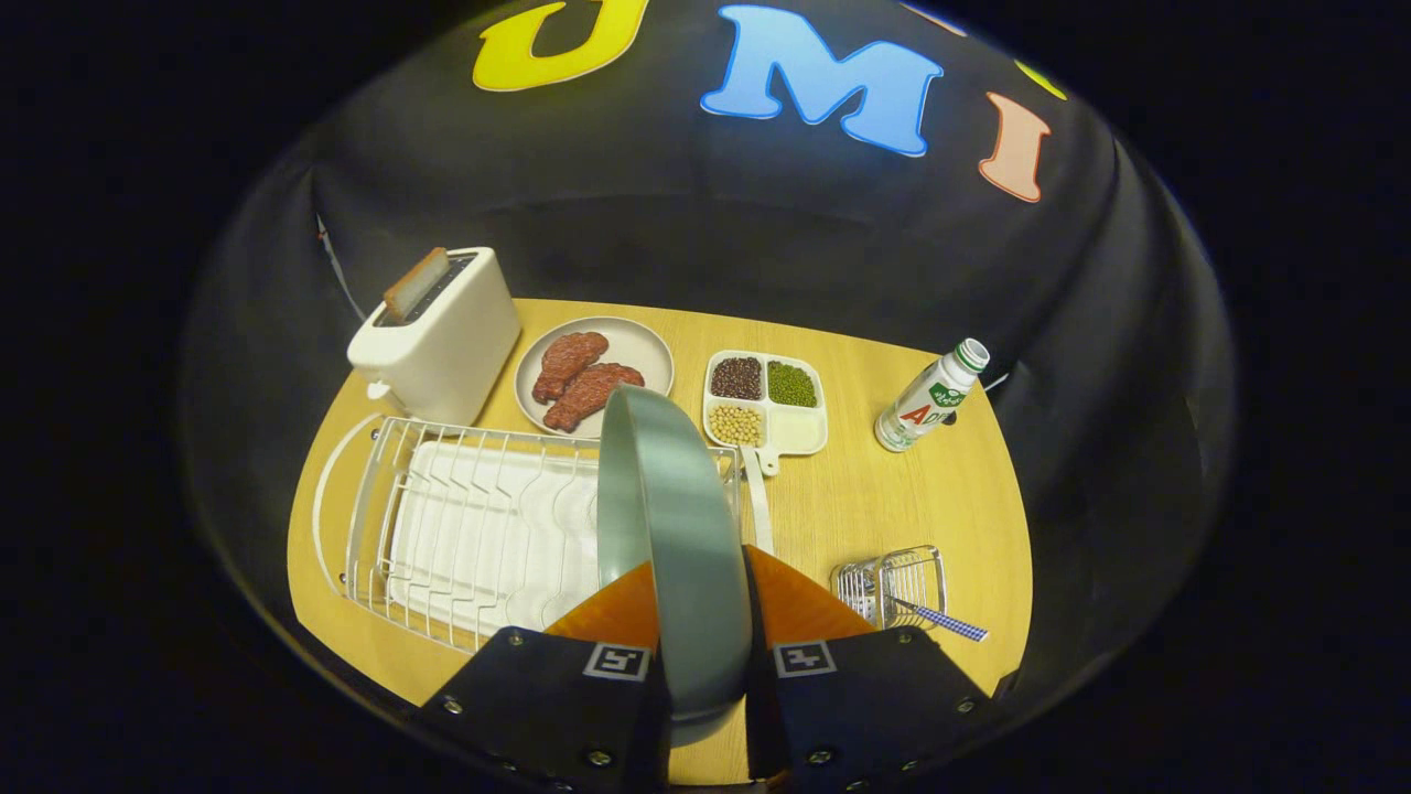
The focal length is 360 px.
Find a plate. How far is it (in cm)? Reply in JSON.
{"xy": [672, 529], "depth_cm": 8.9}
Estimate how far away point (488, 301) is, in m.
0.35
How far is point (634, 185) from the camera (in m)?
0.42
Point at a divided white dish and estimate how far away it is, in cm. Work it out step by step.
Position in the image: (765, 403)
Endpoints: (702, 406), (827, 421)
Span in pixels = sqrt((827 - 702)^2 + (421 - 406)^2) = 126 px
Actual span ≈ 15.9 cm
Distance from the camera = focal length * actual span / span in pixels = 360 * 15.9 / 126 = 45.4 cm
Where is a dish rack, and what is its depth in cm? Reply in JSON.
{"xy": [463, 529], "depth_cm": 28.5}
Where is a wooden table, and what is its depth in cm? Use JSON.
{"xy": [882, 496], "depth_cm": 40.3}
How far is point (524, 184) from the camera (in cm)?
38.1
